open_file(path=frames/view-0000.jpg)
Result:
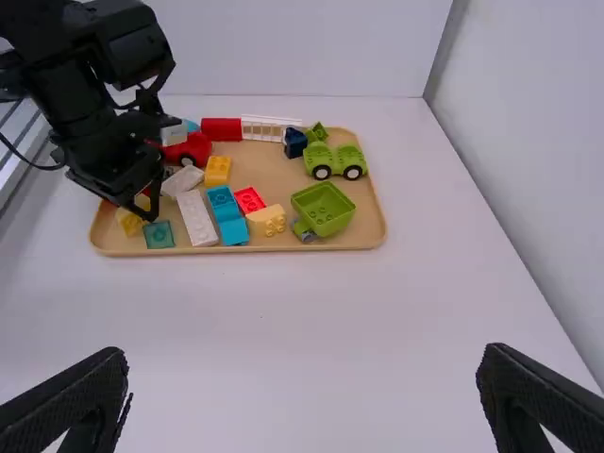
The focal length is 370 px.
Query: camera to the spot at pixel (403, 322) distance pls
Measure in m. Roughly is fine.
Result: The depth is 0.42 m.
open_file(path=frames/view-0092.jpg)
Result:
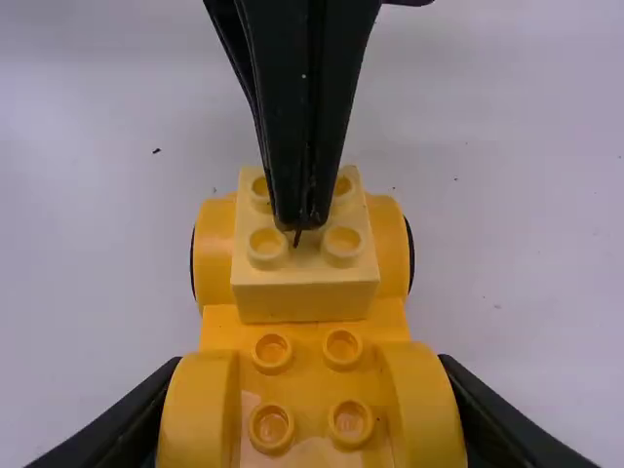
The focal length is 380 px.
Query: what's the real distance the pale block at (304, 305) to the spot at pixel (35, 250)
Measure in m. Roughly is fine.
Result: Looks like 0.10 m.
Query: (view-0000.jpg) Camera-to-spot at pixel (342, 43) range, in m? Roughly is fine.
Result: Maybe 0.67 m.
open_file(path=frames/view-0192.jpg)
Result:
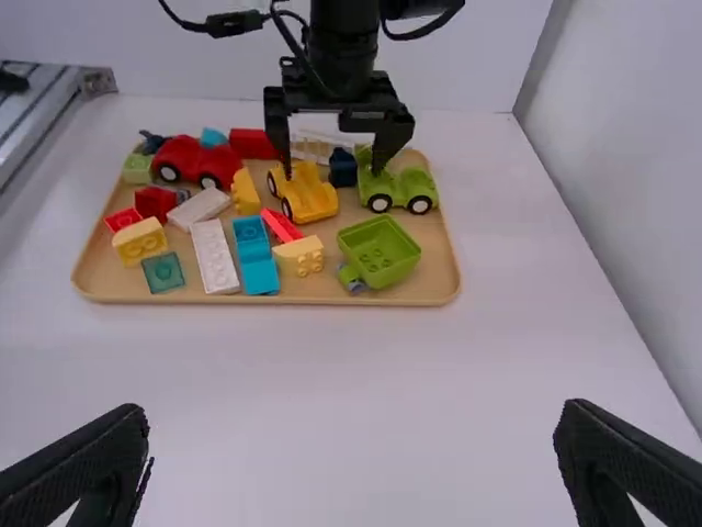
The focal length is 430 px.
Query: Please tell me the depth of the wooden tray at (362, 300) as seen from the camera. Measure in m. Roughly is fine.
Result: 0.42 m from the camera.
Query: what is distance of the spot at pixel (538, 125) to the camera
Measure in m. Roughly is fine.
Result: Approximately 0.68 m.
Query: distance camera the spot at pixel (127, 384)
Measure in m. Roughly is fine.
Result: Around 0.35 m.
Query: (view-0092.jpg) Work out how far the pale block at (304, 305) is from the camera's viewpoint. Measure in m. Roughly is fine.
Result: 0.09 m.
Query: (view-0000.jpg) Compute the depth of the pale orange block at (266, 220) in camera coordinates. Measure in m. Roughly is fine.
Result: Approximately 0.46 m.
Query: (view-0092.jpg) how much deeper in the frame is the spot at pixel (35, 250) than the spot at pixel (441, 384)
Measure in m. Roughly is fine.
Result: Depth difference is 0.06 m.
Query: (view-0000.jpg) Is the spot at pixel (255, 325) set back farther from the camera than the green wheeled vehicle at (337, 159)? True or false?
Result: False.
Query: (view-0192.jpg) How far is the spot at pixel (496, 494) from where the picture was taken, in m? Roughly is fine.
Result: I'd say 0.32 m.
